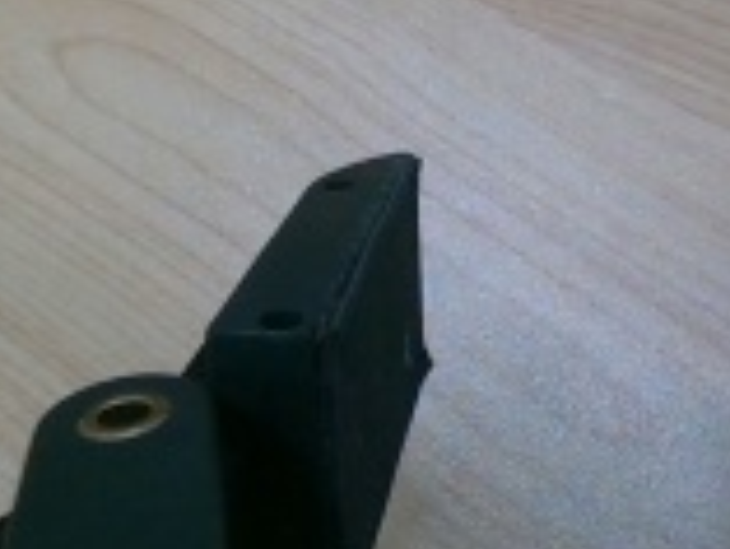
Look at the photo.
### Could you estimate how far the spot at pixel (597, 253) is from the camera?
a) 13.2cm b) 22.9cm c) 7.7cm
a

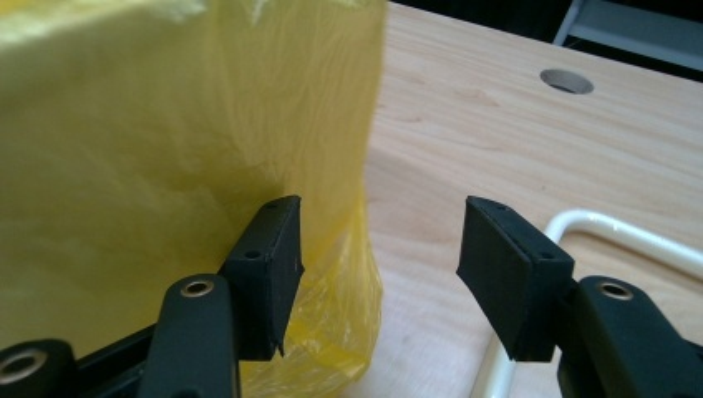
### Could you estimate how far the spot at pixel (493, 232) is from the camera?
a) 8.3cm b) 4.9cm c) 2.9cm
a

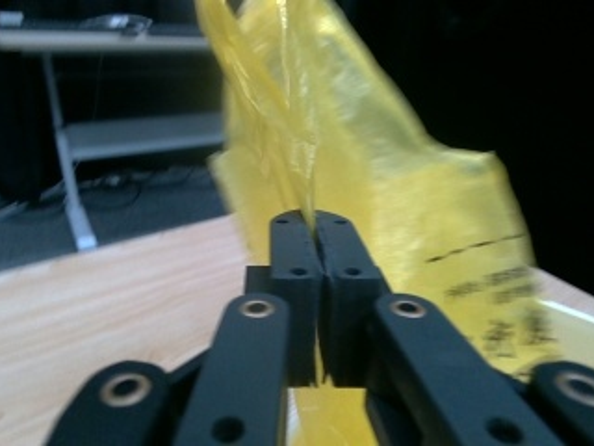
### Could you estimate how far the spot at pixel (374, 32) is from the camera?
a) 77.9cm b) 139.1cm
b

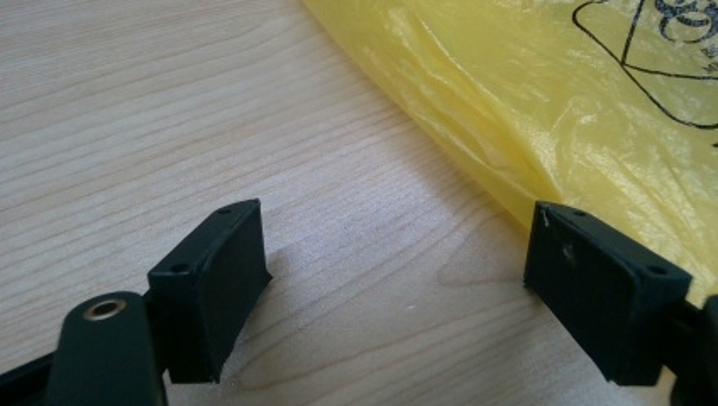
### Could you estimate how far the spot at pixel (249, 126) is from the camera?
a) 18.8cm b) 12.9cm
b

